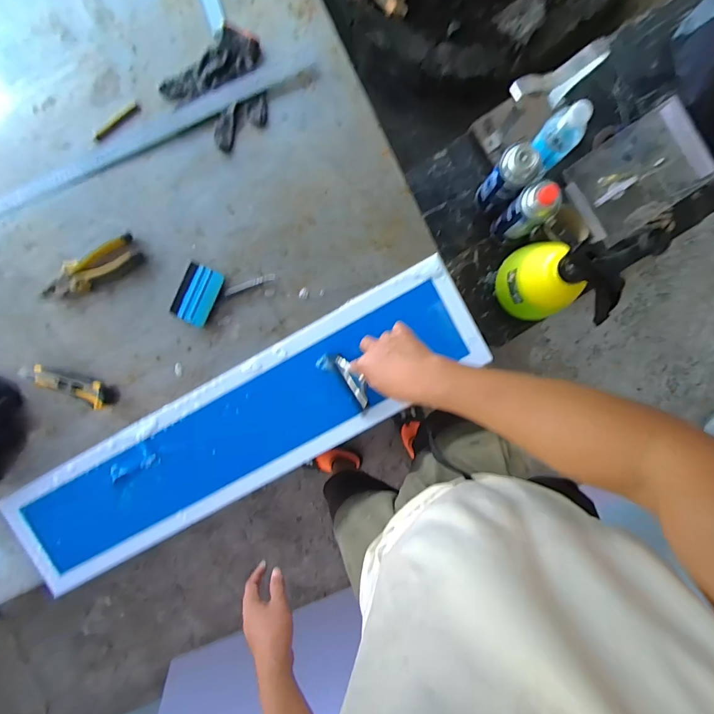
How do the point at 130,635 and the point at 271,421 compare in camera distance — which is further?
the point at 130,635

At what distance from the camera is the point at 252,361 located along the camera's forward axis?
0.685m

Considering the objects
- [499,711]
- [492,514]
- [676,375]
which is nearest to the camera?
[499,711]

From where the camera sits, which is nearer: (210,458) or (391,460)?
(210,458)

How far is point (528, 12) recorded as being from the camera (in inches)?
48.32

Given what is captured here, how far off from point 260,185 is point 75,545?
0.724 metres

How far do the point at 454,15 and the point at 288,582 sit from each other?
2.000 m

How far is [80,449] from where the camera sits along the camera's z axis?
0.698 meters

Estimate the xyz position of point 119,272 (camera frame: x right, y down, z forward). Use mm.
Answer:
(-406, -143, 679)

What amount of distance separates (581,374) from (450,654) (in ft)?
4.432

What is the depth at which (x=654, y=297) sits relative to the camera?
135.4 cm

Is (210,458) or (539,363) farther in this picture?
(539,363)

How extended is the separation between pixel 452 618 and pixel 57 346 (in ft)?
2.425

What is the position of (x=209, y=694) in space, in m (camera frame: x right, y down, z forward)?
(-0.534, 1.225, 1.369)

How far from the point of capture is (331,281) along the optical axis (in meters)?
0.673

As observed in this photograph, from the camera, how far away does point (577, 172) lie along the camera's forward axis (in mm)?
712

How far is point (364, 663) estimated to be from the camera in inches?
13.93

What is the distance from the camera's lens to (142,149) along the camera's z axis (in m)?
0.678

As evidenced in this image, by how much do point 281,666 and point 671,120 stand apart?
107.0 cm

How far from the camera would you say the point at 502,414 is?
0.397m

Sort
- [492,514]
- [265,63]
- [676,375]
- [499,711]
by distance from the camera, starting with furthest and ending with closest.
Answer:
[676,375], [265,63], [492,514], [499,711]

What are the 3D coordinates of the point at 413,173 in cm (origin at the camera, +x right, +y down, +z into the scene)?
(11.7, -37.7, 82.1)

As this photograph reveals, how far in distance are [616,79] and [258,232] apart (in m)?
0.790
